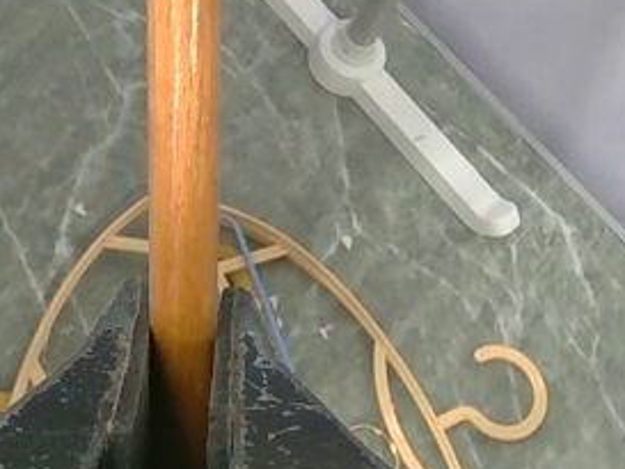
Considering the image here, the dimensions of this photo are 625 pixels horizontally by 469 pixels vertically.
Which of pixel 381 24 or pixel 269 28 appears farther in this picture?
pixel 269 28

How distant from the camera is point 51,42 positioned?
2.142 feet

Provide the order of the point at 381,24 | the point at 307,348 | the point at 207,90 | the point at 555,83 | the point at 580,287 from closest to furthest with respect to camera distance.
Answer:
the point at 207,90 < the point at 307,348 < the point at 381,24 < the point at 580,287 < the point at 555,83

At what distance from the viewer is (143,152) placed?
0.641 meters

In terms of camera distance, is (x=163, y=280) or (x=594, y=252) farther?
(x=594, y=252)

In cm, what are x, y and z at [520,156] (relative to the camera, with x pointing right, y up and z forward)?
(17.1, 6.5, 75.9)

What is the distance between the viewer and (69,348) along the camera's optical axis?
566mm

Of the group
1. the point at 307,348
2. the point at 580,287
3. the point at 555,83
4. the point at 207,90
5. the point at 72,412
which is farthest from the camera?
the point at 555,83

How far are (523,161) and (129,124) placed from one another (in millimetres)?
328

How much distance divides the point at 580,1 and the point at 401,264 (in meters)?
0.253

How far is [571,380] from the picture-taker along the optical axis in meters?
0.685

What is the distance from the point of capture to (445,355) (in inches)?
25.83

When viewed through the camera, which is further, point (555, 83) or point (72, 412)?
point (555, 83)

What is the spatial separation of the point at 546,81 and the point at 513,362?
0.254 metres

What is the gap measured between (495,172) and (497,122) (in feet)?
0.166

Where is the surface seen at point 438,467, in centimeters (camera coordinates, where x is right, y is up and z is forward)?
(8.3, -15.6, 61.9)

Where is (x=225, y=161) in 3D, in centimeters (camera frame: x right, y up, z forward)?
(-6.5, 5.4, 66.0)

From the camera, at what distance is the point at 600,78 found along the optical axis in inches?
29.18

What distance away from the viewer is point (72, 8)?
2.203 feet

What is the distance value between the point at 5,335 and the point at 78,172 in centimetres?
12.7

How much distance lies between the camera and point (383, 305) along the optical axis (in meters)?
0.656

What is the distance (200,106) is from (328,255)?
548 millimetres

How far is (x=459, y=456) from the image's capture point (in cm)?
62.8
